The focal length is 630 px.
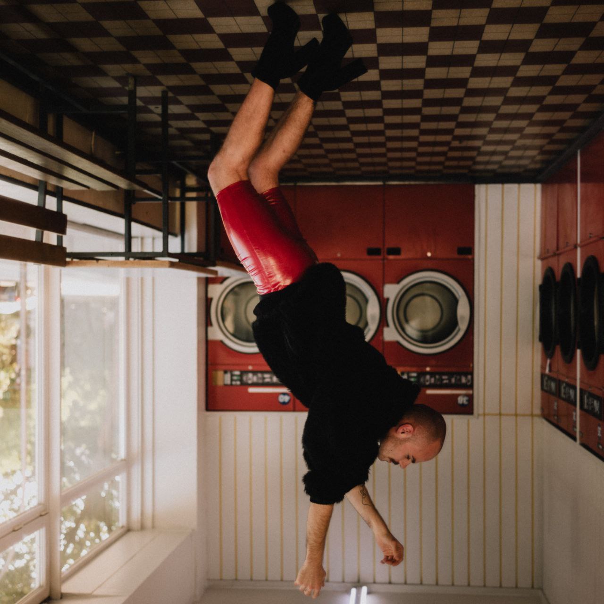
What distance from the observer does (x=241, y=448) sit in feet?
16.4

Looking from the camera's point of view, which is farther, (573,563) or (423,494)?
(423,494)

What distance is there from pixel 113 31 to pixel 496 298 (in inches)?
136

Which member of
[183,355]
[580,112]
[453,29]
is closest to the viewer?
[453,29]

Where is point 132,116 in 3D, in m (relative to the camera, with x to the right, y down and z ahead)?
(-0.77, -0.84, 2.84)

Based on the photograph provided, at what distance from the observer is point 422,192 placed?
4871mm

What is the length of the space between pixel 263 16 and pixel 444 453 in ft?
11.9

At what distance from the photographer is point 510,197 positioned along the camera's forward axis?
483 centimetres

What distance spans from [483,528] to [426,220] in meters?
2.41

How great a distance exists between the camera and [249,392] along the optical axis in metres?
4.99

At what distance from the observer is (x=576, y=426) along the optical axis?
12.5 ft

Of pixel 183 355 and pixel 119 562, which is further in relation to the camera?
pixel 183 355

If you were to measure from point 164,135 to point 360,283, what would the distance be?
213cm

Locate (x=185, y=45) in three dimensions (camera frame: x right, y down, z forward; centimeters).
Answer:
(-47, -102, 250)

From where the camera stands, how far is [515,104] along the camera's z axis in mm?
3178

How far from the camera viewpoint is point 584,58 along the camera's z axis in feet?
8.54

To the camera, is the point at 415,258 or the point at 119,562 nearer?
the point at 119,562

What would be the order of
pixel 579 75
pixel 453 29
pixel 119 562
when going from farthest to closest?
pixel 119 562
pixel 579 75
pixel 453 29

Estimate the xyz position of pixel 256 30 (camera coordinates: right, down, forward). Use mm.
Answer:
(-170, -1026, 2365)

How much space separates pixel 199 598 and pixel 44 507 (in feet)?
5.90

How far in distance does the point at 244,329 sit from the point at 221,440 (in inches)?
35.8

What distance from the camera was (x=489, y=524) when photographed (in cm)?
482

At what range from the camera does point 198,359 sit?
486 cm
